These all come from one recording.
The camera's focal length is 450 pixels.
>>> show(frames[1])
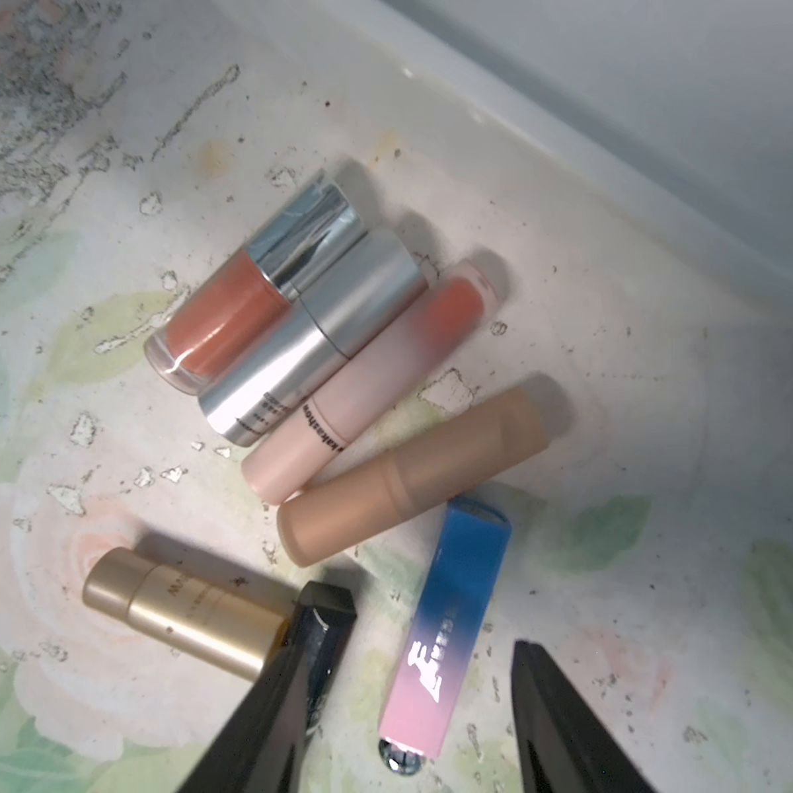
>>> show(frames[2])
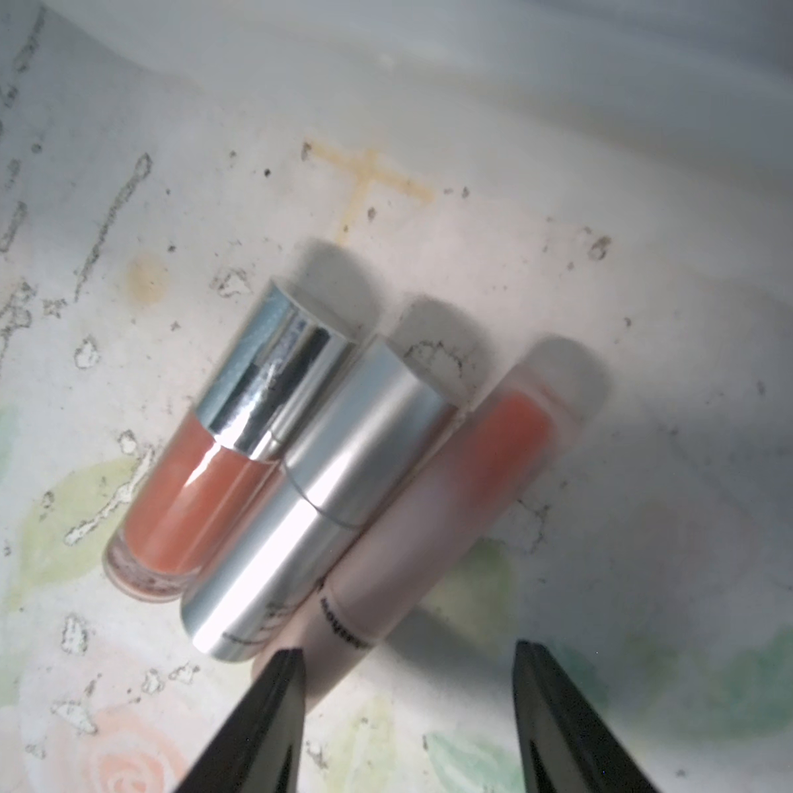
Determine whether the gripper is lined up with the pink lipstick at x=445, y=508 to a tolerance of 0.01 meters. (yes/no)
no

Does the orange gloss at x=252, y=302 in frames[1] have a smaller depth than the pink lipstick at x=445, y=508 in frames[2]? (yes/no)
no

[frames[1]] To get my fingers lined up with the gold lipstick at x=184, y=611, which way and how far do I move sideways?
left: 0.069 meters

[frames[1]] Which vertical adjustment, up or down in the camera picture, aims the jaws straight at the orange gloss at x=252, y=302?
up

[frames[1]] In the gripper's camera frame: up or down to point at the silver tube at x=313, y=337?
up

